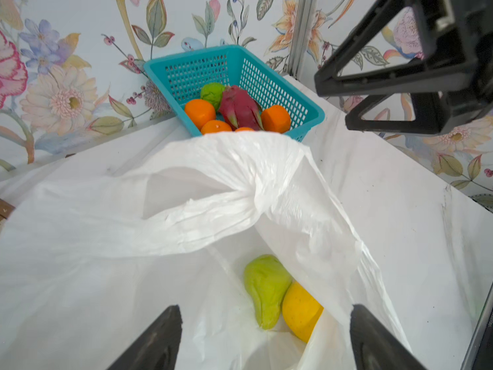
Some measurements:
**Which border of the frame, right or left, lies furthest from the plastic bag located at [110, 249]?**
right

**If the robot turned its wrist camera as little as possible so that the plastic bag located at [110, 249] ended up dead centre, would it turn right or left?**
left

